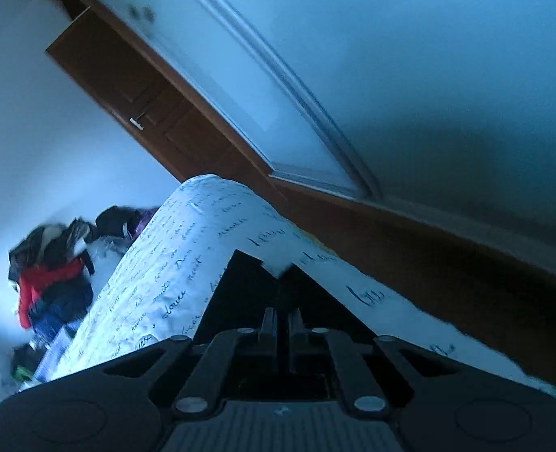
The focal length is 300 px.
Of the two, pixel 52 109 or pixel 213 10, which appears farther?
pixel 52 109

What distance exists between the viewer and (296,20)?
0.476 m

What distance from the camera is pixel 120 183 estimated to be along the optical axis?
2.316 metres

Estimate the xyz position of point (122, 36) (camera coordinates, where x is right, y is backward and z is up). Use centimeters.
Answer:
(-77.6, -115.4, 96.7)

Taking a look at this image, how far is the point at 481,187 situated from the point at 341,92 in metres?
0.354

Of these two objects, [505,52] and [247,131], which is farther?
[247,131]

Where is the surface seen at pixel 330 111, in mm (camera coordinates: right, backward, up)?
(128, -703, 284)

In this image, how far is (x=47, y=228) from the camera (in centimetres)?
202.1

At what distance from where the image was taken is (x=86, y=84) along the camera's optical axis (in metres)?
1.938

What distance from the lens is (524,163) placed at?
36.0 centimetres

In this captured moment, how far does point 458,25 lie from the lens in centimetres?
26.8

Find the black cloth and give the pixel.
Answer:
(244,289)

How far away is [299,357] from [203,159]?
2.605m

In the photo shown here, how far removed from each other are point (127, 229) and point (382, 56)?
222.4 centimetres

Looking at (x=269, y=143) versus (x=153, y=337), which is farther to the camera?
(x=269, y=143)

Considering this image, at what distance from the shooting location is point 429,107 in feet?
1.460

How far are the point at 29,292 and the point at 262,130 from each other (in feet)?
6.169

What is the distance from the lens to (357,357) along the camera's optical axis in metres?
0.074
